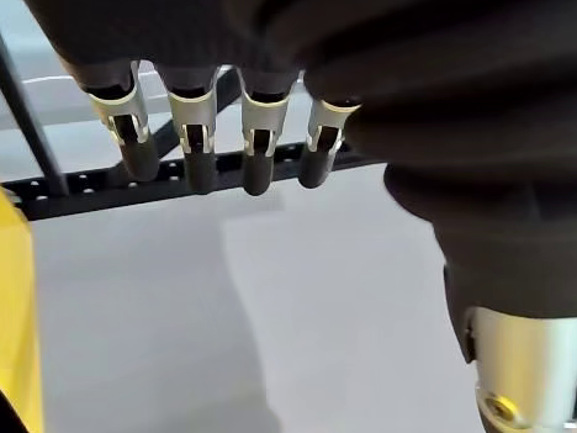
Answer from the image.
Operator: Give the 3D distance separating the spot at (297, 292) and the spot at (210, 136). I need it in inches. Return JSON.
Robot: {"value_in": 24.4}
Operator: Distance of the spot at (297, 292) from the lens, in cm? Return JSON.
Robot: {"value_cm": 74.7}
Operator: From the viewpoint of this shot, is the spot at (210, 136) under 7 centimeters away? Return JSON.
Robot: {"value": false}
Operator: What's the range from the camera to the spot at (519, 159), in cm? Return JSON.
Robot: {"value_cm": 7.4}
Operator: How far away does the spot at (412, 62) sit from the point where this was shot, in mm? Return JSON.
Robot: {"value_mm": 63}
